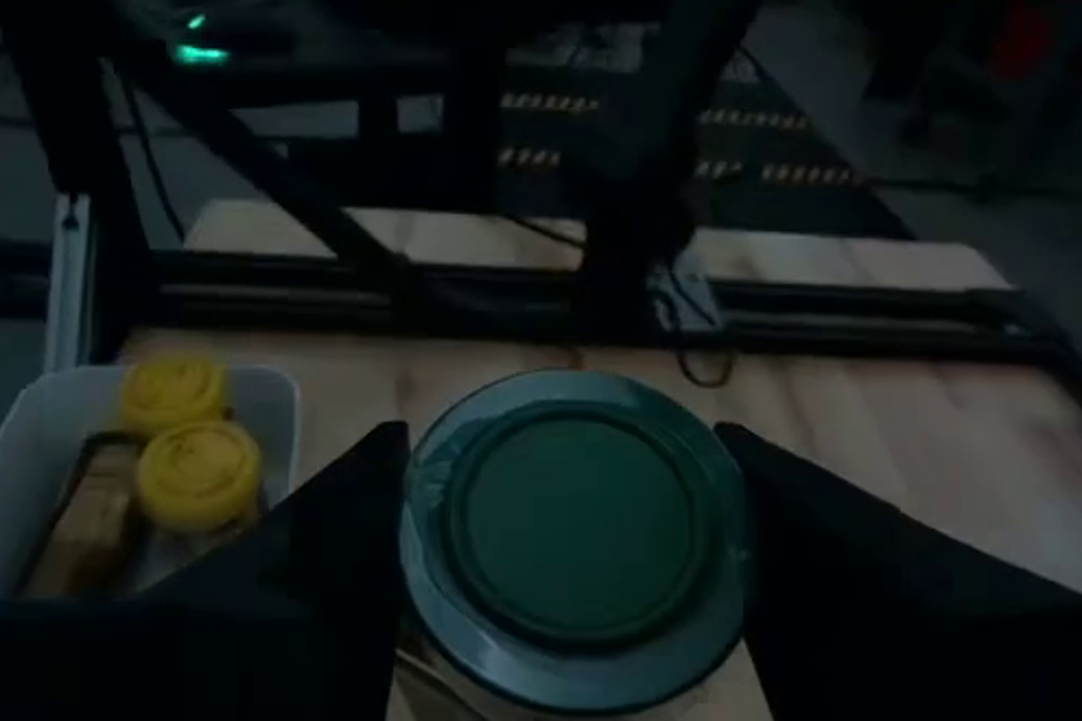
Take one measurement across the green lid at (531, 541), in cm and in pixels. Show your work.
Physical span ≈ 4.3 cm
Endpoints: (401, 541), (748, 541)
Span in pixels = 748 - 401 = 347 px
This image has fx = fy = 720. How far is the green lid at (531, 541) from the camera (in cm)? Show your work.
Distance from the camera = focal length * physical span / span in pixels = 720 * 4.3 / 347 = 8.9 cm
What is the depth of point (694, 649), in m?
0.080
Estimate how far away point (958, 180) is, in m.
2.790
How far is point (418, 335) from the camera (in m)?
0.544
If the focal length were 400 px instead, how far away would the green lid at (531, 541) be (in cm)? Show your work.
Distance from the camera = focal length * physical span / span in pixels = 400 * 4.3 / 347 = 5.0 cm
